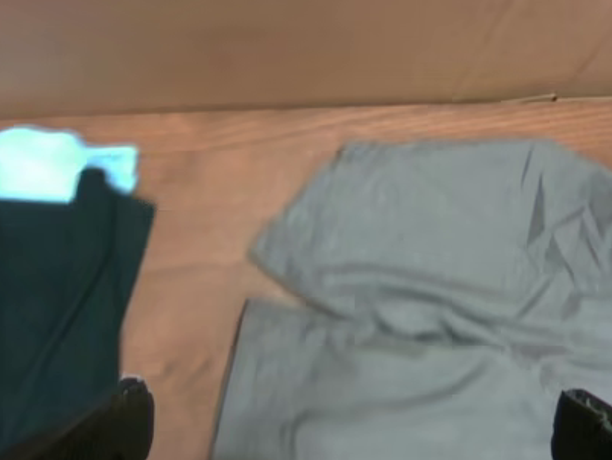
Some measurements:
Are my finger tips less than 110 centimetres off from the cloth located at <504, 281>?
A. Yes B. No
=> A.
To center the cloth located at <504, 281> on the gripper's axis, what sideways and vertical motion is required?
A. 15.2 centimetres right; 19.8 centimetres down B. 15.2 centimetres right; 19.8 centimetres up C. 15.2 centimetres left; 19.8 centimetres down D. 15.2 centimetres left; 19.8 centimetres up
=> A.
